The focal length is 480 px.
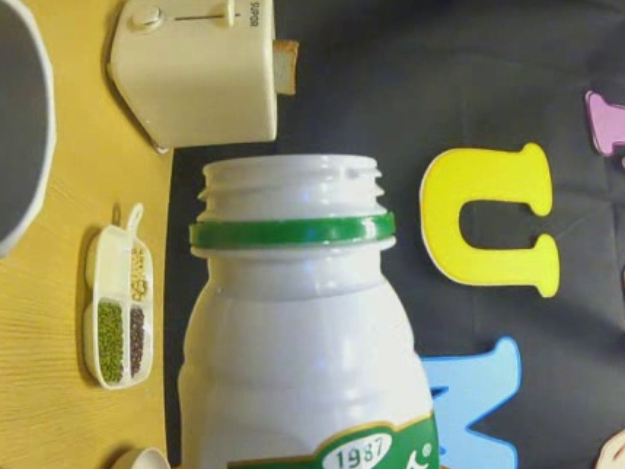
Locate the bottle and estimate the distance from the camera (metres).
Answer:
(306, 421), 0.078 metres

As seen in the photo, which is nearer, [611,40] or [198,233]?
[198,233]

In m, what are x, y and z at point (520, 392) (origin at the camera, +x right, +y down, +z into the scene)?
(0.434, 0.367, 0.872)

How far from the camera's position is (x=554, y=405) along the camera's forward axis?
868mm

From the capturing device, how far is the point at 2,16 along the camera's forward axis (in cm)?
13.7

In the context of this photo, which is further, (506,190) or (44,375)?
(506,190)

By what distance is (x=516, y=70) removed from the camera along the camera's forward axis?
109.0cm

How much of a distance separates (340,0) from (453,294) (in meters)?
0.864

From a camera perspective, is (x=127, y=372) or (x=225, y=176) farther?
(x=127, y=372)

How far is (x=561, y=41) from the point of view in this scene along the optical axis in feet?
3.702

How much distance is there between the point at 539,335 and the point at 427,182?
1.459 feet

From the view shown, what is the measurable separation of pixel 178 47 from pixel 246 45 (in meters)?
0.089

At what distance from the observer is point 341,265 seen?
8.7 cm

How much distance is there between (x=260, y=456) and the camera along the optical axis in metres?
0.077

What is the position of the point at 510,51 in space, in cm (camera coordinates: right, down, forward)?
(51.2, -56.4, 109.8)

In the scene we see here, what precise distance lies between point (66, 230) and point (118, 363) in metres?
0.166

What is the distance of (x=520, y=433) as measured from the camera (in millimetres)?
846

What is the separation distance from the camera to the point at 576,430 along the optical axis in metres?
0.854
